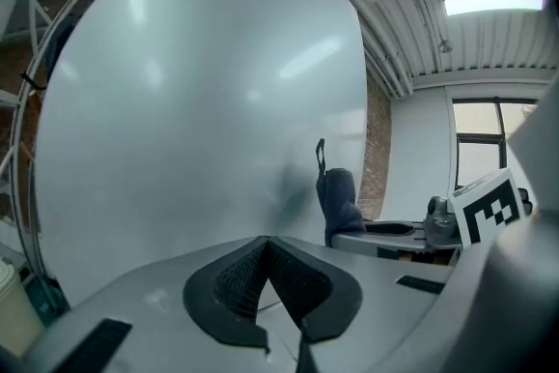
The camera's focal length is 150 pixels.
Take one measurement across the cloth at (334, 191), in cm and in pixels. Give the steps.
Physical size ≈ 4.3 cm
Opposite edges: (317, 194), (355, 188)
Size in pixels = √((355 − 317)² + (194 − 188)²) = 38 px
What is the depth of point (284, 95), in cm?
17.0
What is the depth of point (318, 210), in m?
0.225
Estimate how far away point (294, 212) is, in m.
0.195
